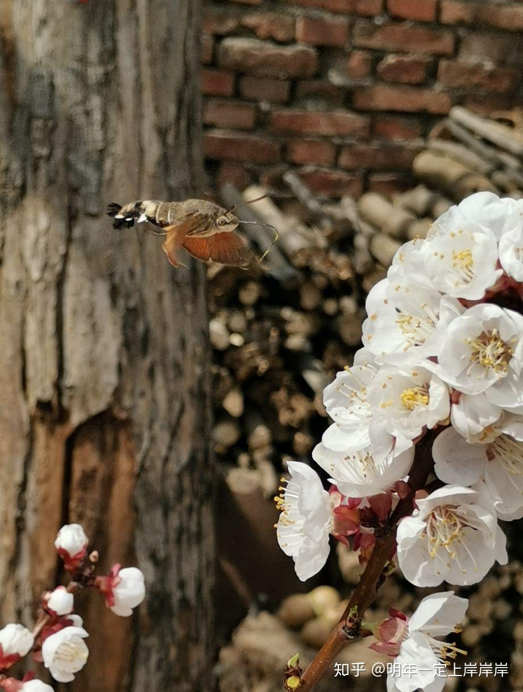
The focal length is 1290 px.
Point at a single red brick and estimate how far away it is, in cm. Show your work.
Location: (402, 38)
Endpoints: (353, 33), (453, 43)
Apparent span = √((453 - 353)² + (43 - 33)²) = 100 px
Actual span ≈ 23.5 cm
Depth = focal length × actual span / apparent span = 1290 × 23.5 / 100 = 303.1 cm
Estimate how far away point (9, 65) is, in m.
1.912
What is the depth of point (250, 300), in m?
2.674
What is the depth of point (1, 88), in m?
1.910
